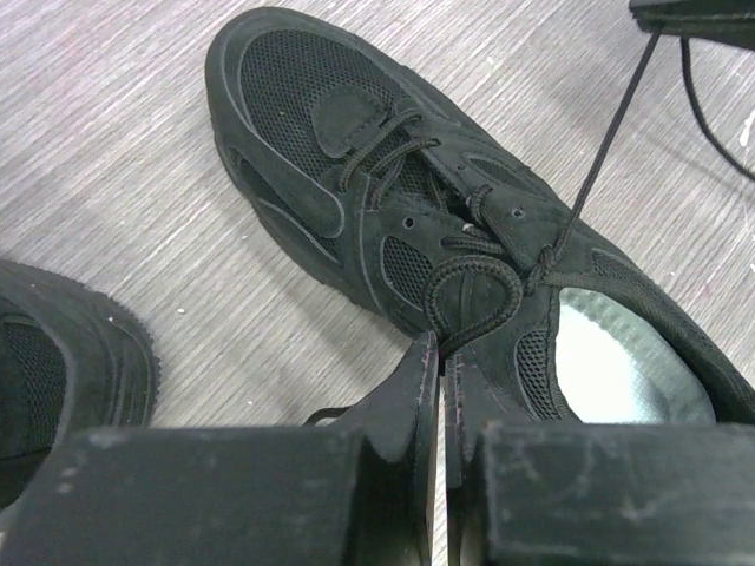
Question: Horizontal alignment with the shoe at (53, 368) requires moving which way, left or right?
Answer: Left

